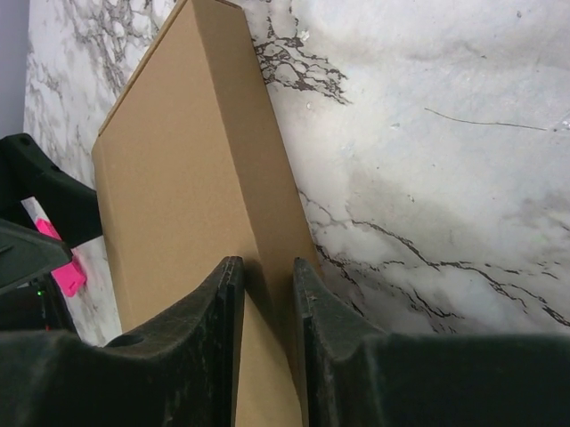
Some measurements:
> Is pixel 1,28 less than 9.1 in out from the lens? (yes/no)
No.
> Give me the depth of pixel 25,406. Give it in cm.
3.0 cm.
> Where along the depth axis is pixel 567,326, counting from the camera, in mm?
102 mm.
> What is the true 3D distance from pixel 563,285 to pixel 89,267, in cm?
40.1 cm.
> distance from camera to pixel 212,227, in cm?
16.6 cm.
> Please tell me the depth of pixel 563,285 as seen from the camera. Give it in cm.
10.2 cm.
